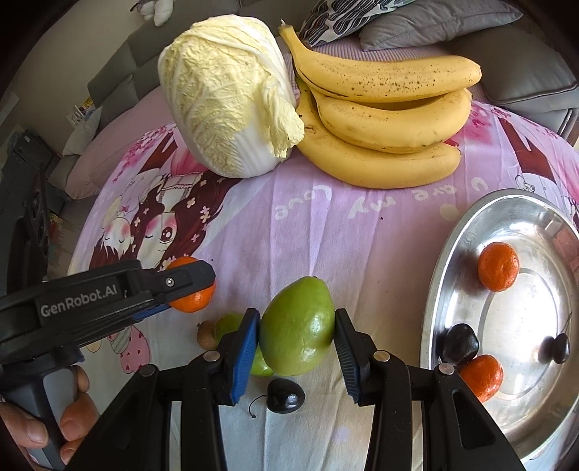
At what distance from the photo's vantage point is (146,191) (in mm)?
274

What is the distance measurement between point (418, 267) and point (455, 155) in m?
0.12

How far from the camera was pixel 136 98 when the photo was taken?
0.83 metres

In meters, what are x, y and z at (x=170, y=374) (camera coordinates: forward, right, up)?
(0.068, -0.048, -0.046)

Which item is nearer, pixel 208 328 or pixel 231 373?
pixel 231 373

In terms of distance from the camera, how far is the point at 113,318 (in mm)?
58

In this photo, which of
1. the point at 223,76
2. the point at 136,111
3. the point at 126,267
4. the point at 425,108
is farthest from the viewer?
the point at 136,111

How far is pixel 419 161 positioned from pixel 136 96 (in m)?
1.52

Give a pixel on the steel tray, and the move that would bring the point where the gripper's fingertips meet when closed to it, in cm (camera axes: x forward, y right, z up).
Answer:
(440, 289), offset (-1.7, 8.8, 1.6)

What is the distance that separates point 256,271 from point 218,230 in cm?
6.4

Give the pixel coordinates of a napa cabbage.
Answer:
(224, 112)

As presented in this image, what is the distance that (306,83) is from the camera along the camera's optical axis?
15.3cm

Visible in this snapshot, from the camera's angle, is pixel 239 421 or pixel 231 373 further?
pixel 239 421

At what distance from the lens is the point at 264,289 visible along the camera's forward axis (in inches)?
6.94

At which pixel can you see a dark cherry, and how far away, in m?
(285, 394), 0.130 m

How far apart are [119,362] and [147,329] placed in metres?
0.08

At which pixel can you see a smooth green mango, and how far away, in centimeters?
(296, 326), 9.9 centimeters

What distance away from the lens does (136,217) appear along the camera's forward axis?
264mm

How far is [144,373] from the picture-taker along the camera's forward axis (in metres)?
0.06

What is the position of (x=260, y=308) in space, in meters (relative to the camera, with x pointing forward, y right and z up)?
(0.172, -0.026, -0.042)

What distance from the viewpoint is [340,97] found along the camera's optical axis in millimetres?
140
